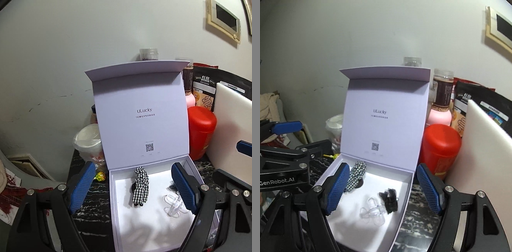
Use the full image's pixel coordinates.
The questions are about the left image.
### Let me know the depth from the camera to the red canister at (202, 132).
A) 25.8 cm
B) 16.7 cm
A)

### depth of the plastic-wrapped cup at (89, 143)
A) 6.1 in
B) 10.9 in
B)

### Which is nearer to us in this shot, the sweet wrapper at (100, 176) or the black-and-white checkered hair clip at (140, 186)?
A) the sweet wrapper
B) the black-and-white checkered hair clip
B)

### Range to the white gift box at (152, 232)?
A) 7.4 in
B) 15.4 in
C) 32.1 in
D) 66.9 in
A)

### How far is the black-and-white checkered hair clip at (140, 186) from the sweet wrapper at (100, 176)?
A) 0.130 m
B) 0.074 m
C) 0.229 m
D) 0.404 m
A)

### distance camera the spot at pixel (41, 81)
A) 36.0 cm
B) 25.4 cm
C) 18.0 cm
A)

